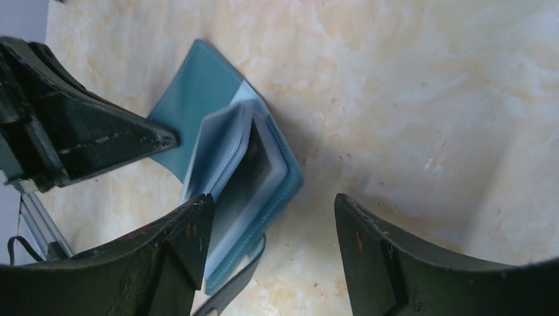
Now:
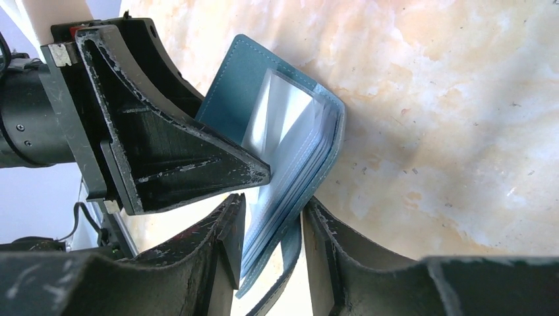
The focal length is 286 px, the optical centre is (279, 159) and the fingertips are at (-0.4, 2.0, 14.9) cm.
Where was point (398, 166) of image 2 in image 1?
[334, 152]
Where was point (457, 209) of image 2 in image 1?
[389, 186]
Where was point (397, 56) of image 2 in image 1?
[322, 49]
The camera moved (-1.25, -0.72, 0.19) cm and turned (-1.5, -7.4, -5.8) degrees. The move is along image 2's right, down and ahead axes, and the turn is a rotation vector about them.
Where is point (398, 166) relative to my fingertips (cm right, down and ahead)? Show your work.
Same point in image 1: (334, 152)
Lens distortion: small
Without the rotation = (334, 152) rotated by (1.5, 7.4, 5.8) degrees = (374, 152)
Shift in x = 374 - 398 = -24 px
Pixels from centre = 374 - 279 = 95 px
Depth = (focal length × move right - pixels from centre × move ahead) / shift = (286 × (-1.25) - 95 × 0.19) / (-24) = (-357.5 - 18.05) / (-24) = -375.55 / (-24) = 15.6 cm
Right of the camera = (x - centre x) × depth / focal length = (398 - 279) × 15.6 / 286 = 6.5 cm
Down from the camera = (y - centre y) × depth / focal length = (166 - 159) × 15.6 / 286 = 0.4 cm
From the fingertips = (right, down, depth) - fingertips = (6.5, 0.4, 15.6) - (-0.4, 2.0, 14.9) = (6.9, -1.6, 0.7) cm
Between the fingers? no
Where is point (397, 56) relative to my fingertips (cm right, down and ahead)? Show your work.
Same point in image 1: (322, 49)
Lens distortion: small
Without the rotation = (322, 49) rotated by (1.5, 7.4, 5.8) degrees = (373, 44)
Shift in x = 373 - 397 = -24 px
Pixels from centre = 373 - 279 = 94 px
Depth = (focal length × move right - pixels from centre × move ahead) / shift = (286 × (-1.25) - 94 × 0.19) / (-24) = (-357.5 - 17.86) / (-24) = -375.36 / (-24) = 15.6 cm
Right of the camera = (x - centre x) × depth / focal length = (397 - 279) × 15.6 / 286 = 6.4 cm
Down from the camera = (y - centre y) × depth / focal length = (56 - 159) × 15.6 / 286 = -5.6 cm
From the fingertips = (right, down, depth) - fingertips = (6.4, -5.6, 15.6) - (-0.4, 2.0, 14.9) = (6.8, -7.6, 0.7) cm
Between the fingers? no
